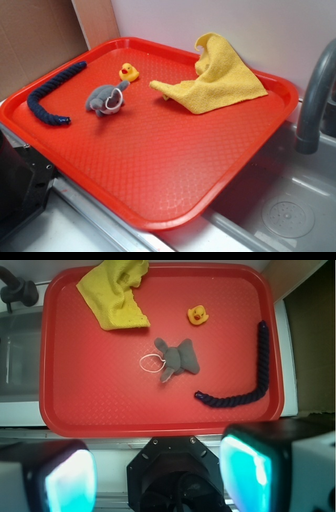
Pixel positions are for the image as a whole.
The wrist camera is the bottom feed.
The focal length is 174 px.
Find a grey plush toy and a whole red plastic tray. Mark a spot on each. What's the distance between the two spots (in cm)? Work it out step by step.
Grey plush toy: pixel (181, 357), depth ≈ 26.0 cm
Whole red plastic tray: pixel (95, 402), depth ≈ 28.4 cm
Difference in the image plane ≈ 15.5 cm
Depth difference = 28.4 − 26.0 = 2.4 cm
Total distance = √(difference in the image plane² + depth difference²) = √(15.5² + 2.4²) = 15.7 cm
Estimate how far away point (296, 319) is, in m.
0.284
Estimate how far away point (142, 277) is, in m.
0.302
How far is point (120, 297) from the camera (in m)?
0.283
